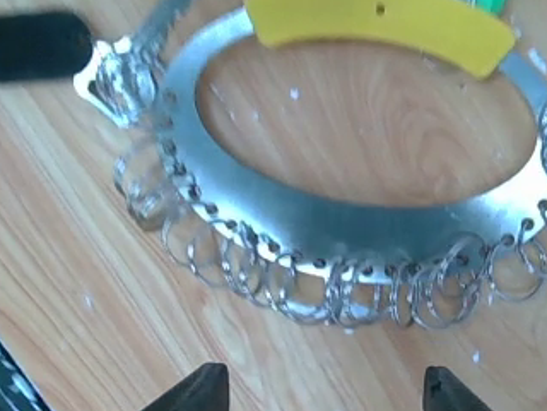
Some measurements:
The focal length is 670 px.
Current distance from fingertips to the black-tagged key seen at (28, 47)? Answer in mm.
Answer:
155 mm
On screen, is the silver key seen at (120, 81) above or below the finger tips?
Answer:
above
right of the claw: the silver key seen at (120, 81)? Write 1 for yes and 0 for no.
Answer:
0
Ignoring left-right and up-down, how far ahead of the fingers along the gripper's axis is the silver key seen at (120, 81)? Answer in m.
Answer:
0.112 m
